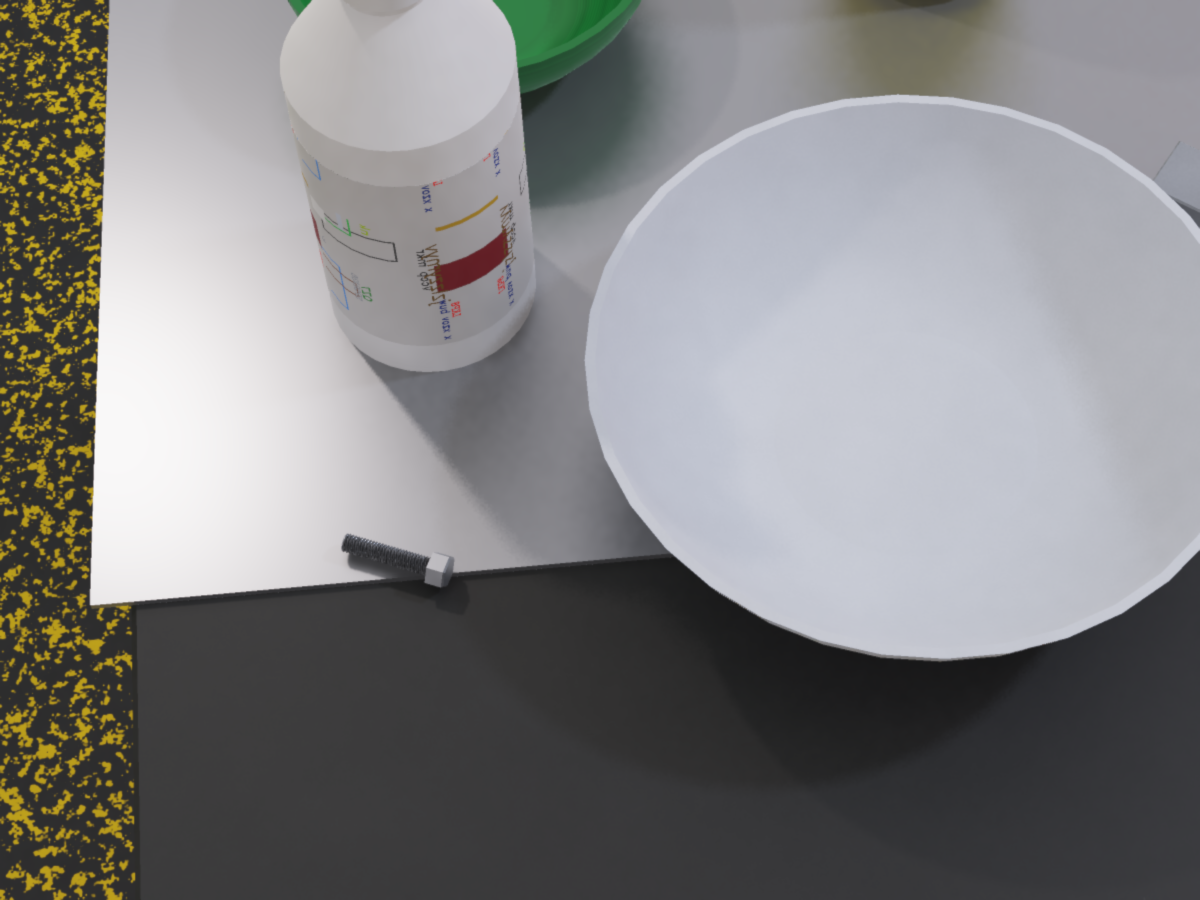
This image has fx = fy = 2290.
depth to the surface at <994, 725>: 66 cm
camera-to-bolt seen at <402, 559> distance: 68 cm
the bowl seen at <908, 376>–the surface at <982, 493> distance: 5 cm
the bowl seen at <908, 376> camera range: 72 cm
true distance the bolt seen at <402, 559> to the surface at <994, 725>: 18 cm
